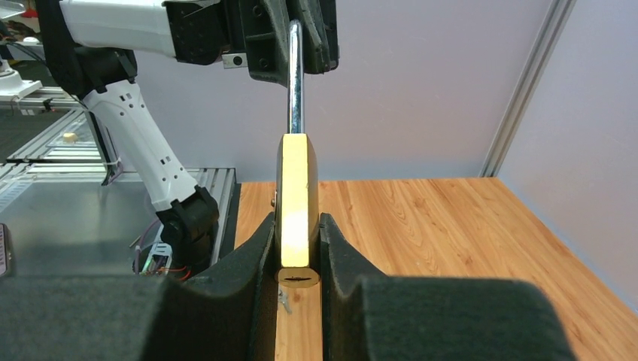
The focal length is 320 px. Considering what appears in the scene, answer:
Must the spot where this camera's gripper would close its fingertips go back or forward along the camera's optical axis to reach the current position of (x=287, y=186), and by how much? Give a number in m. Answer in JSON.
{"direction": "back", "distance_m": 0.037}

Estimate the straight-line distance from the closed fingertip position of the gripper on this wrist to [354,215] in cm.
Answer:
59.6

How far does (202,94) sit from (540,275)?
2.622 feet

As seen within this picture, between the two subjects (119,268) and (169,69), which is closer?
(119,268)

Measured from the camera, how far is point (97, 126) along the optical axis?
73.5cm

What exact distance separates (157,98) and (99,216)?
284 millimetres

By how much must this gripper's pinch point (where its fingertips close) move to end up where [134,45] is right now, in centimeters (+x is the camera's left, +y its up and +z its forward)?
(19.8, 16.9, 21.1)

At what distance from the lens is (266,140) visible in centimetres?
82.0

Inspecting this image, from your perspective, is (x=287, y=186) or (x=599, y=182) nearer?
(x=287, y=186)

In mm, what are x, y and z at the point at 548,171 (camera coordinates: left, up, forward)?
(-536, 18, 741)

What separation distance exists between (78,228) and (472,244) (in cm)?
80.9

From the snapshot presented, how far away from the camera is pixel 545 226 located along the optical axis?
740 millimetres

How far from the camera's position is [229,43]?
0.284m

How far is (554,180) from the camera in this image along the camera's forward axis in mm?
726

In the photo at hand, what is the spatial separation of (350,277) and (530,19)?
87.3 centimetres

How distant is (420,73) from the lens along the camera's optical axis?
0.757 metres

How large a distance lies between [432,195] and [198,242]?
561 millimetres

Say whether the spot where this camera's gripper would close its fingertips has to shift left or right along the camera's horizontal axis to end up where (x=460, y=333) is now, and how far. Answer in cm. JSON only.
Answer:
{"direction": "right", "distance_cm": 2.0}

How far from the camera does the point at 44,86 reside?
3.832 ft

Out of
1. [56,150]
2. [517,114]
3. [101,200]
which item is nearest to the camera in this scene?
[101,200]

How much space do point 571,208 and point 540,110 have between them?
0.239 m

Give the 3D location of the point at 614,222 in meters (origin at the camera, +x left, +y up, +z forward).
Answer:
(-0.556, -0.083, 0.598)

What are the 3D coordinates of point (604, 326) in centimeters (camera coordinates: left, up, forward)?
(-48.0, -24.7, 53.5)

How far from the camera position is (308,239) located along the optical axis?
10.5 centimetres

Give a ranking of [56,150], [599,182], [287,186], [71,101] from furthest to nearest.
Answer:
[71,101] > [56,150] > [599,182] > [287,186]

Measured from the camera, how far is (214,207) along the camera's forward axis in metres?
0.547

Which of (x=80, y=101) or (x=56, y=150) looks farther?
(x=56, y=150)
